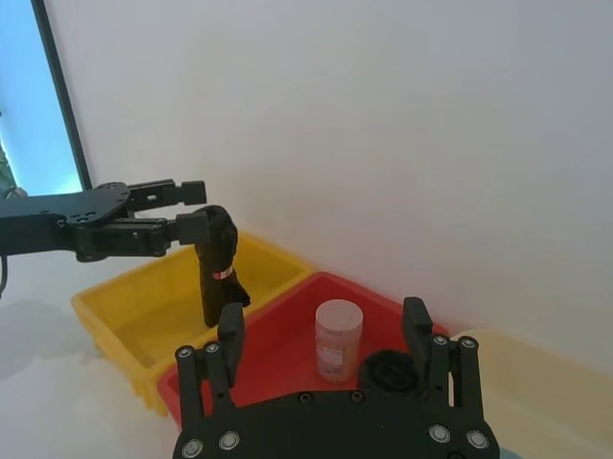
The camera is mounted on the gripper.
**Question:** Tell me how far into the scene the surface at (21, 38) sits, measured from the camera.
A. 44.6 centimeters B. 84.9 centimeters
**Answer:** B. 84.9 centimeters

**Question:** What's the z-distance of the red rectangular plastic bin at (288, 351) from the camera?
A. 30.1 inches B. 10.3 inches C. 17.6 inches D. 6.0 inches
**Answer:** C. 17.6 inches

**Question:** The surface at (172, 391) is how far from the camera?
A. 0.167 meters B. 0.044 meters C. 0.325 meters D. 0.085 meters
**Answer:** C. 0.325 meters

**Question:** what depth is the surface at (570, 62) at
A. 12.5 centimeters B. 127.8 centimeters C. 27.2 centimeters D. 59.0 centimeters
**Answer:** C. 27.2 centimeters

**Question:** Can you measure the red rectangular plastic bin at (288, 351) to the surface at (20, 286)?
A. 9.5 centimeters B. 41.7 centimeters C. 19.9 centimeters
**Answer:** B. 41.7 centimeters

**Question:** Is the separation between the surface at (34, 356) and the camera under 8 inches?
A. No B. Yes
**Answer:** A. No

